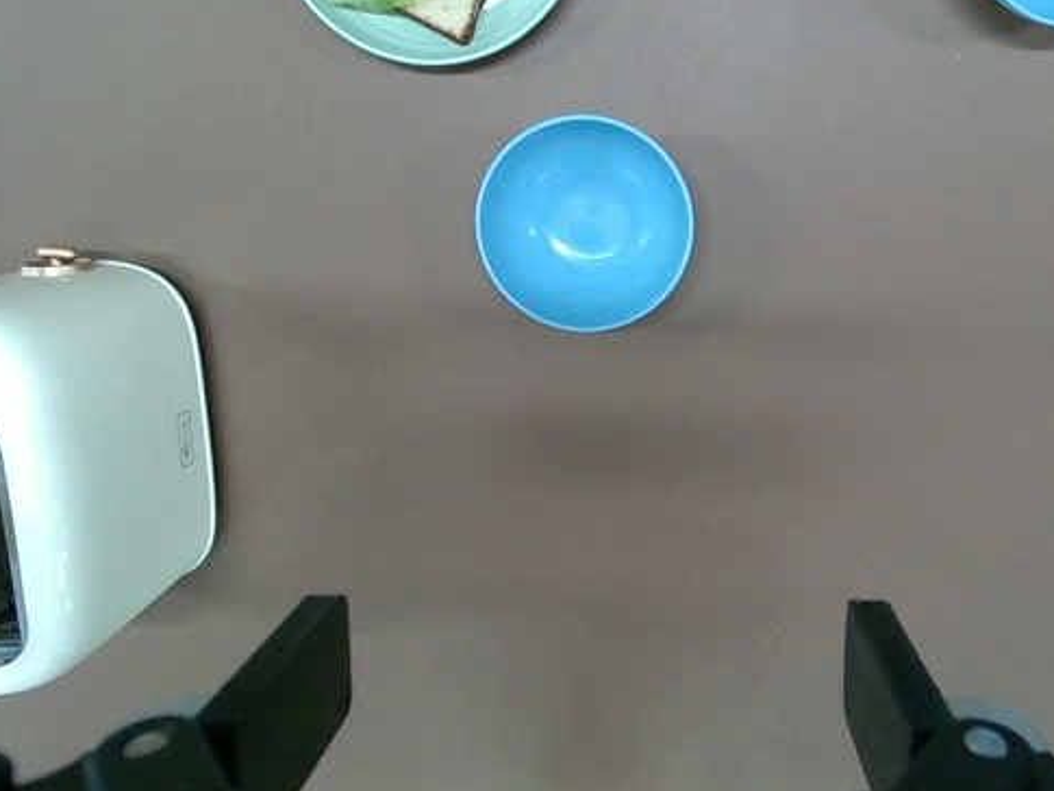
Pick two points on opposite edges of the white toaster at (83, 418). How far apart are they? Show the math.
Actual size ≈ 24.8 cm
Endpoints: (83, 259), (83, 657)
Apparent size = 657 - 259 = 398 px
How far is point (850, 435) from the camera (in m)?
0.597
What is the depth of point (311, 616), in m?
0.139
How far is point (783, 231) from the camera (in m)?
0.572
